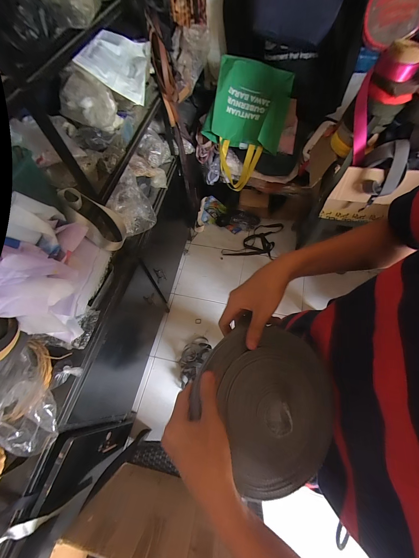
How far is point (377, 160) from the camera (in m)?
0.805
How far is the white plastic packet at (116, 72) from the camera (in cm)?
64.0
